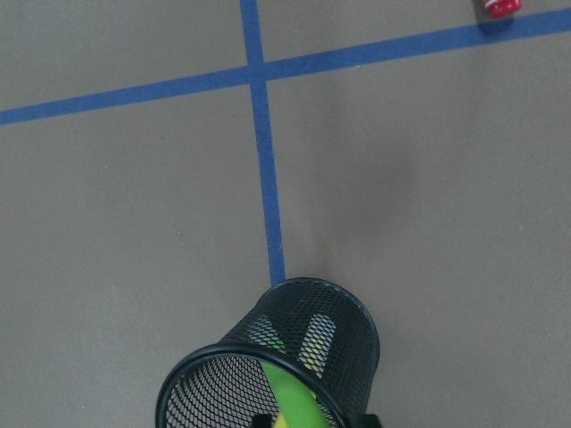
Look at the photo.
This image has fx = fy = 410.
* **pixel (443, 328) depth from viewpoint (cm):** 23.0
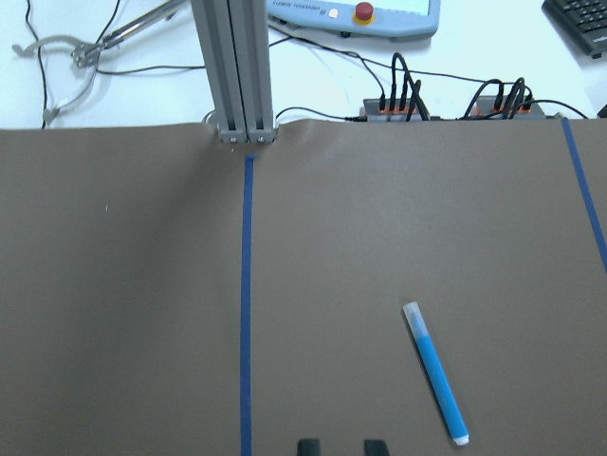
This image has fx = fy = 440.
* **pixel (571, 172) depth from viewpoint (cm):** 53.2
